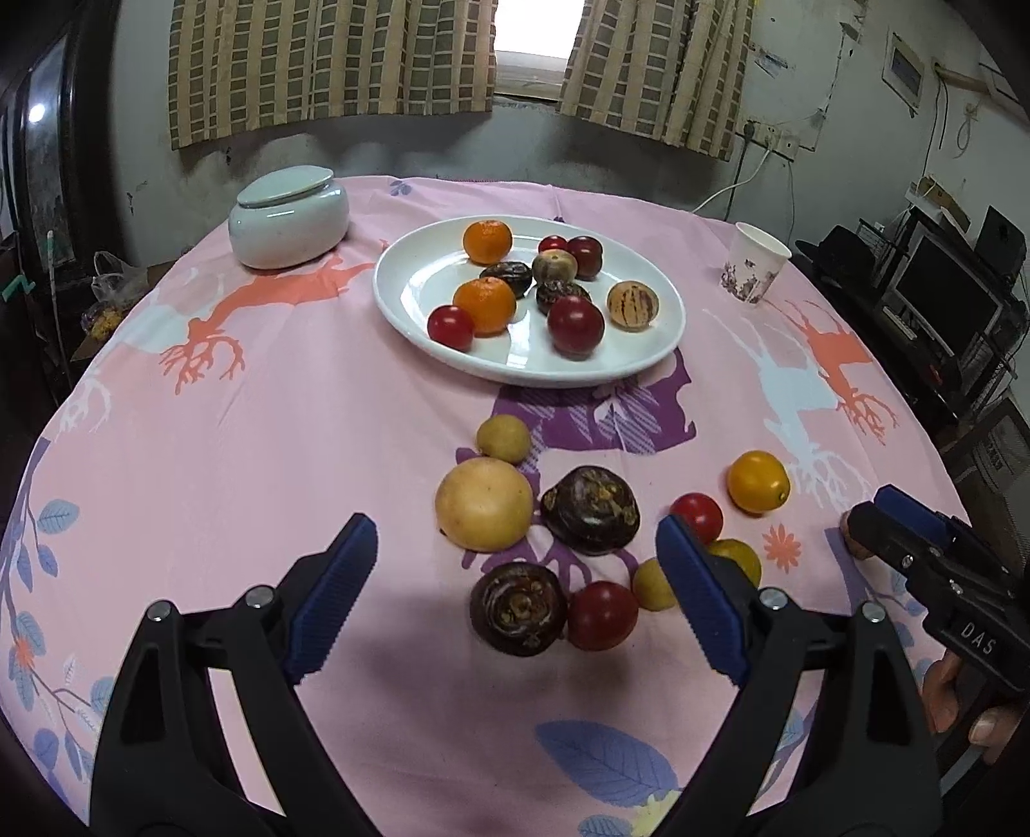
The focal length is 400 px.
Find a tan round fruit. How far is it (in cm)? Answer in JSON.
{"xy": [484, 501], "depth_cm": 17.1}
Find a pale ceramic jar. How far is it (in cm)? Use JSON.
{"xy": [291, 216], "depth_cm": 30.0}
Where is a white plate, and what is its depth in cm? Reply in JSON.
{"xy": [423, 266], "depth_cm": 33.6}
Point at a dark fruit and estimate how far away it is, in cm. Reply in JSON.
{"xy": [516, 606], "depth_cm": 14.8}
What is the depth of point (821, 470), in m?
0.239
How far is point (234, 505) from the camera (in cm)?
17.1
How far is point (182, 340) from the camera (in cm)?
24.6
